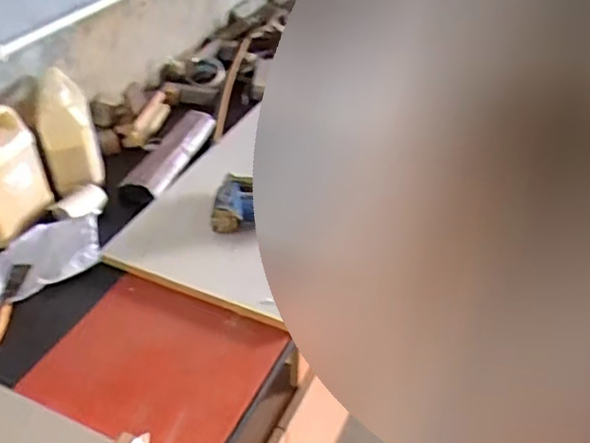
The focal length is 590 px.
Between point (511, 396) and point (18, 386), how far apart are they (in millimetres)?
709

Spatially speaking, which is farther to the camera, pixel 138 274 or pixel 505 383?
pixel 138 274

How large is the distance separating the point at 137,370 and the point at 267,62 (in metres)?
1.154

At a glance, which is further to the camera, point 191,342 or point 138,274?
point 138,274

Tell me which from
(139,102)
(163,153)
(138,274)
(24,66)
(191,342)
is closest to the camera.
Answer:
(191,342)

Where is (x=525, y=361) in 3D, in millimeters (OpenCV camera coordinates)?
(321, 196, 856)

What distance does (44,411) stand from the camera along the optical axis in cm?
76.7

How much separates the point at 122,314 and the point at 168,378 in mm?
152

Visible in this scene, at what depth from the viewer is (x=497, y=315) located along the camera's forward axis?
2.863ft

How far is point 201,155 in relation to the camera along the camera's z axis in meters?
1.305

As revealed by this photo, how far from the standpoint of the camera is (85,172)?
114.1 centimetres

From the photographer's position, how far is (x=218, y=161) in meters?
1.317

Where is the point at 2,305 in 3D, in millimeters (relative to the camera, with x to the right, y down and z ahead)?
(-472, 136, 933)

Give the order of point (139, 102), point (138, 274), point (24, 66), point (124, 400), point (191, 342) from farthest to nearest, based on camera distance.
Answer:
point (139, 102), point (24, 66), point (138, 274), point (191, 342), point (124, 400)

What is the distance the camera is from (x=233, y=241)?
1.126 metres

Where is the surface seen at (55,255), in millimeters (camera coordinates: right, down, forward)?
(-404, 57, 978)

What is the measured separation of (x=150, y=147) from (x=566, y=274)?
3.196ft

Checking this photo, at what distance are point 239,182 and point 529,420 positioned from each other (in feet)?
2.094

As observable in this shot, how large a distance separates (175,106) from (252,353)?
2.905 ft

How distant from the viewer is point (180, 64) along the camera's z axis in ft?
5.420

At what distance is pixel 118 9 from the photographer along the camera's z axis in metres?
1.562

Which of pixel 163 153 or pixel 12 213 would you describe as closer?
pixel 12 213

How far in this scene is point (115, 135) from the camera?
52.21 inches
